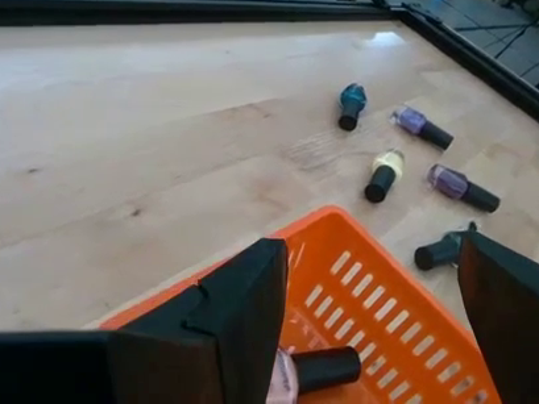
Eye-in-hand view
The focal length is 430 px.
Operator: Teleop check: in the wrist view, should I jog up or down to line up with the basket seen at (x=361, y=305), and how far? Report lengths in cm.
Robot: Move 6.7 centimetres down.
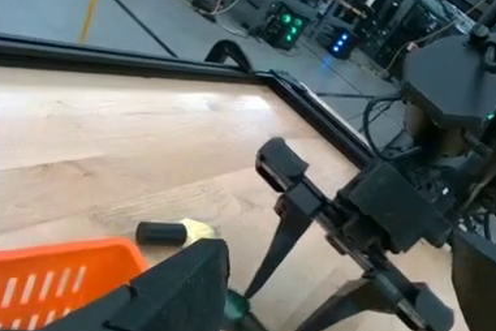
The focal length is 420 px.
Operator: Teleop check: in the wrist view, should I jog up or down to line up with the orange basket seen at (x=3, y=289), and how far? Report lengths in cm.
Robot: Move 4.5 centimetres down.
